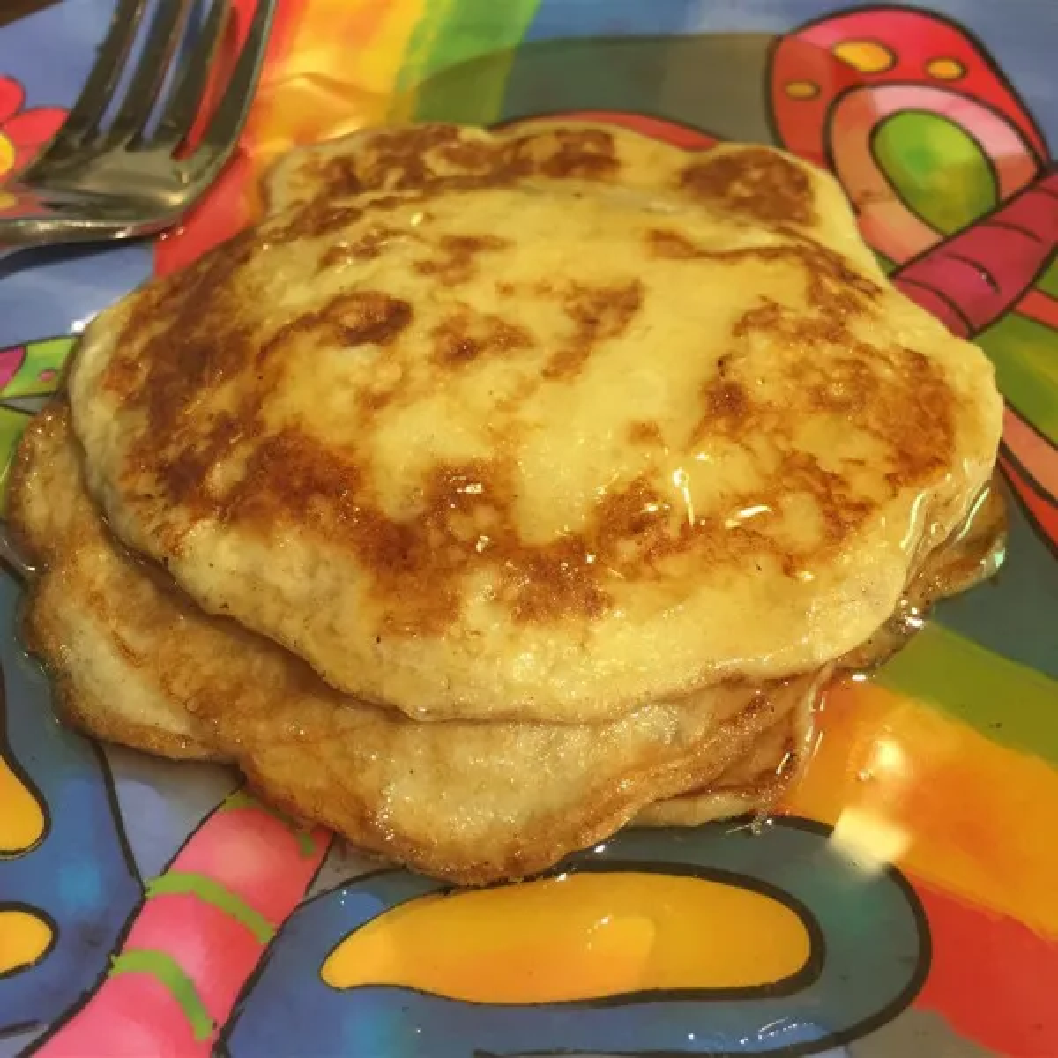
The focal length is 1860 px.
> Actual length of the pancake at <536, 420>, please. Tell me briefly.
About 0.110 m.
